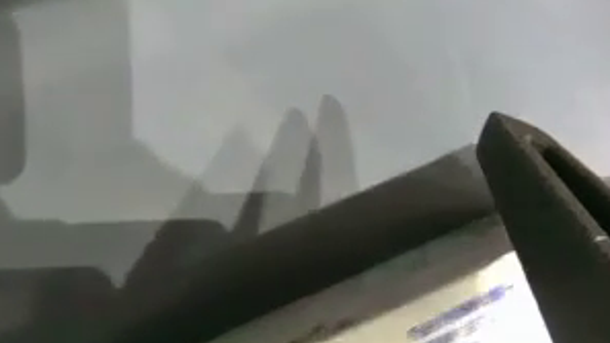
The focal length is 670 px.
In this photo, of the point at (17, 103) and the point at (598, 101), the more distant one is the point at (598, 101).
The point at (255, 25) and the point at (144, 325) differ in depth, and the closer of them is the point at (144, 325).
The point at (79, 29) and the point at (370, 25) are 8.2cm apart.
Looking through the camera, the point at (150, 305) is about 15.7cm away.
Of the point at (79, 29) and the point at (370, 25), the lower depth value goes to the point at (79, 29).
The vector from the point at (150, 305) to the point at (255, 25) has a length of 8.0cm.
